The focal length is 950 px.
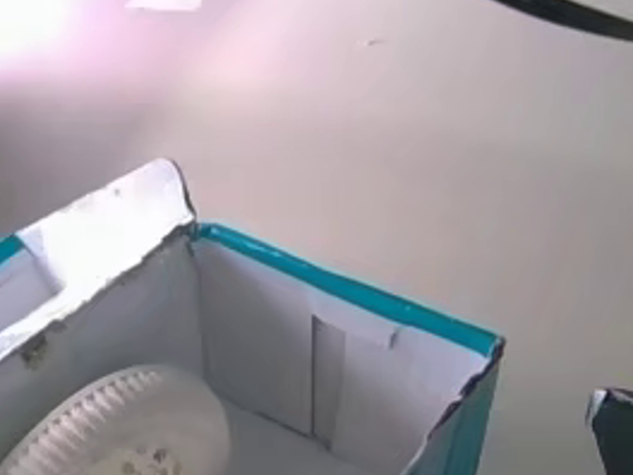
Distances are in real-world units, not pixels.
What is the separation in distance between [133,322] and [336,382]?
0.237 feet

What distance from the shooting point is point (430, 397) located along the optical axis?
302 mm

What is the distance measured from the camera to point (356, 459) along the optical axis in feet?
1.108

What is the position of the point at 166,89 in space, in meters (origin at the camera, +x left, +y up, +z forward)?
(0.095, 0.091, 0.610)

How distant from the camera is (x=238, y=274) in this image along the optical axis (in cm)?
32.8

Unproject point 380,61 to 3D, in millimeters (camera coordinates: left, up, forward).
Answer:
(-37, 108, 627)

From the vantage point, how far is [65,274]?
0.350 m

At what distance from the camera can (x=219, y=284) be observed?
0.334m

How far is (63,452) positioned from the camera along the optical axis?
26.5 cm

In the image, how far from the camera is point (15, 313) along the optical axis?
0.351m

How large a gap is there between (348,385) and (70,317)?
9.5 centimetres

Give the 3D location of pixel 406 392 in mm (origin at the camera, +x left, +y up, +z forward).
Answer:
(-28, -50, 308)

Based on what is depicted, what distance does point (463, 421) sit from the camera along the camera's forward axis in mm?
269

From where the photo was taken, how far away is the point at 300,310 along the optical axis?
0.318 m
